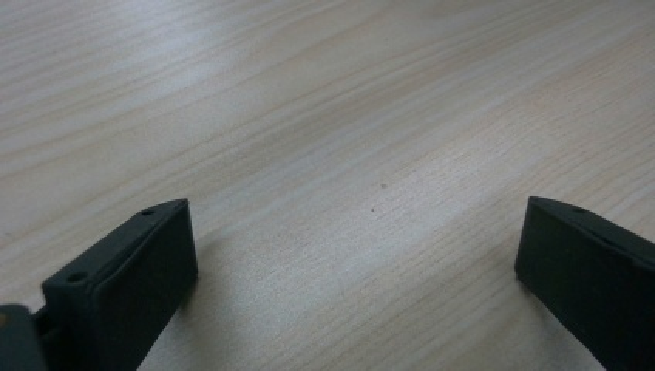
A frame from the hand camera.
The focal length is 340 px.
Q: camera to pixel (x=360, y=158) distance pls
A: 11.6 cm.
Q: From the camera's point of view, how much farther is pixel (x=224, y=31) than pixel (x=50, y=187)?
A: 3.5 cm.
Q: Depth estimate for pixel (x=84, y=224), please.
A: 10.4 cm.
